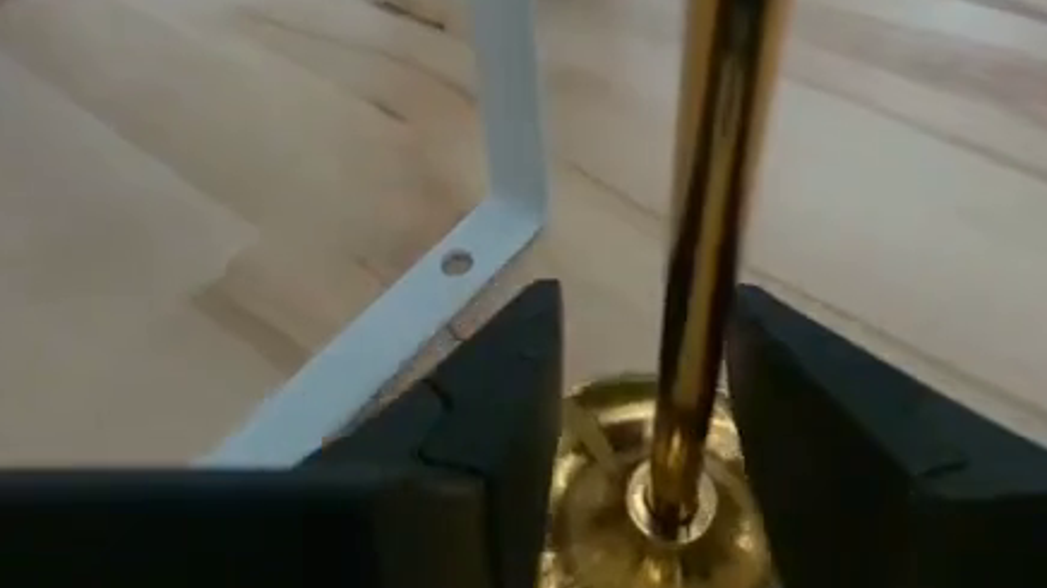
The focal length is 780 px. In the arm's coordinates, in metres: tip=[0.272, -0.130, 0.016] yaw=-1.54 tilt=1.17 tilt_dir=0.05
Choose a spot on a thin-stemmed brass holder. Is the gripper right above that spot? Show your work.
Thin-stemmed brass holder: pixel (654, 541)
Where the gripper would land: (648, 420)
Error right in the picture: about -0.001 m
Error up in the picture: about -0.020 m
Picture right, in the arm's axes = (cos(yaw), sin(yaw)) = (cos(-1.54), sin(-1.54)) = (0.031, -1.000)
Picture up, in the arm's axes = (-sin(yaw), cos(yaw)) = (1.000, 0.031)
Move = error right * picture right + error up * picture up = -0.001 * (0.031, -1.000) + (-0.020) * (1.000, 0.031) = (-0.020, 0.000) m
Goal = tip + move = (0.272, -0.130) + (-0.020, 0.000) = (0.252, -0.130) m
Length of the move = sqrt((-0.020)^2 + 0.000^2) = 0.02000 m
Lined up (within 0.02 m)? 0.02000 >= 0.02, so no
